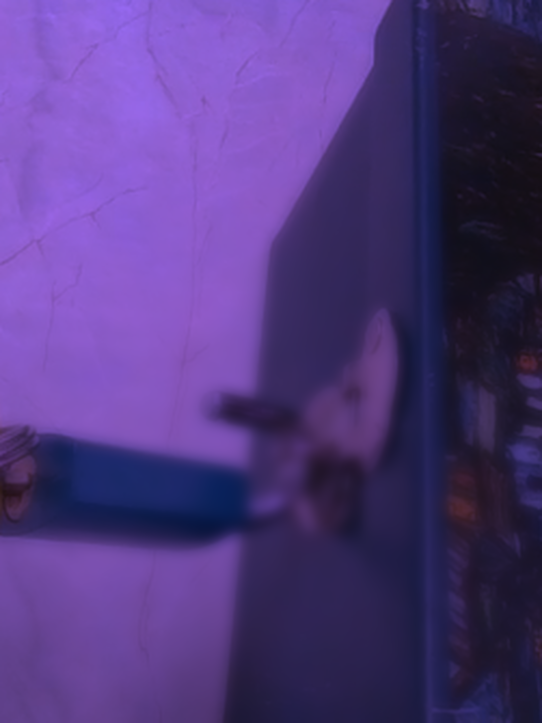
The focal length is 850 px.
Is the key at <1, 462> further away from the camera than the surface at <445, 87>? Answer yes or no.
no
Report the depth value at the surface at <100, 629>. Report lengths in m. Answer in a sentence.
The surface at <100, 629> sits 0.144 metres from the camera.
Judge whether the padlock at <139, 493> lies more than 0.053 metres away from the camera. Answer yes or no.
yes
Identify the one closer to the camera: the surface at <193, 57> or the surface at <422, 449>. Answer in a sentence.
Of the surface at <193, 57> and the surface at <422, 449>, the shallower in depth is the surface at <422, 449>.
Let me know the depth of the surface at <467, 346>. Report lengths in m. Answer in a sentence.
The distance from the camera to the surface at <467, 346> is 0.105 metres.
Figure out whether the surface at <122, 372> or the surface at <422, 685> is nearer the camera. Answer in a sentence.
For the surface at <422, 685> versus the surface at <122, 372>, closer to the camera is the surface at <422, 685>.
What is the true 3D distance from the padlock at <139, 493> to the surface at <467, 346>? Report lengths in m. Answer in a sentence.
Measured point to point, the padlock at <139, 493> and the surface at <467, 346> are 0.043 metres apart.
